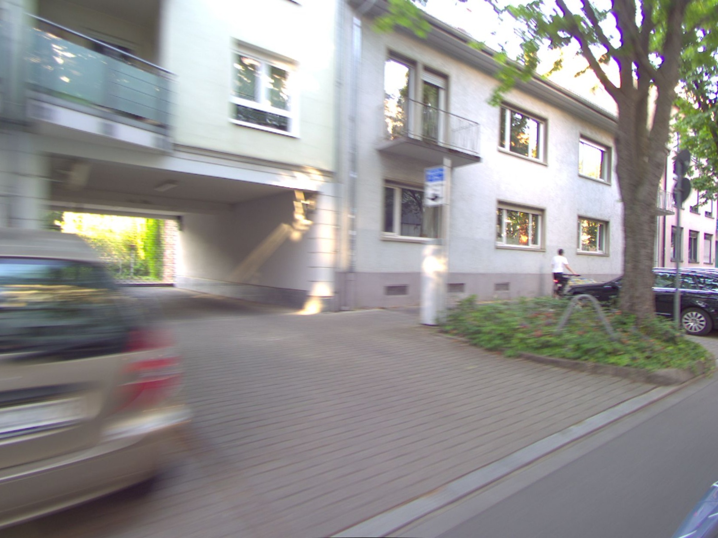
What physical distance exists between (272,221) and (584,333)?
27.1 ft

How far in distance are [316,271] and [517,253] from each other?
791 centimetres

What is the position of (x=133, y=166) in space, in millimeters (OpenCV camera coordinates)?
(-4086, -1785, 8139)

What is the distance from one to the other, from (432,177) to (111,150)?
5.82 meters

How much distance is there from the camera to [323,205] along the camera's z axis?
401 inches

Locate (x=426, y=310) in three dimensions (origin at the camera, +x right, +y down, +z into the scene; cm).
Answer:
(136, 80, 885)

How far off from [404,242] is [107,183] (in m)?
7.47

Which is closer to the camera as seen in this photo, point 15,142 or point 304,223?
point 15,142

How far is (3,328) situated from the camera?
81.1 inches

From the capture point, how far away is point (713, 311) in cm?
971

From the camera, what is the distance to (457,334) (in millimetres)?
7790

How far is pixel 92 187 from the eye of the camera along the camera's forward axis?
11733 mm

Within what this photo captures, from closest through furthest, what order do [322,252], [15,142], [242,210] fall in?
[15,142] < [322,252] < [242,210]

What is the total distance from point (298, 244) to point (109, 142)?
4686mm

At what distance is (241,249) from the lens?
44.9 ft

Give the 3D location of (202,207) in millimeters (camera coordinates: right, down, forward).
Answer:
(-4792, -1810, 13731)

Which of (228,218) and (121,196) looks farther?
(228,218)

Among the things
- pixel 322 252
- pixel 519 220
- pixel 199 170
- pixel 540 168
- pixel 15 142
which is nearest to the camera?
pixel 15 142

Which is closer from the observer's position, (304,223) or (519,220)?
(304,223)

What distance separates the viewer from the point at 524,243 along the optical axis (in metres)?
15.6

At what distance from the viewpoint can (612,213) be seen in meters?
19.6

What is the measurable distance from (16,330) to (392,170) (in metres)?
10.0

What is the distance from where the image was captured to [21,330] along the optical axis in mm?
2212
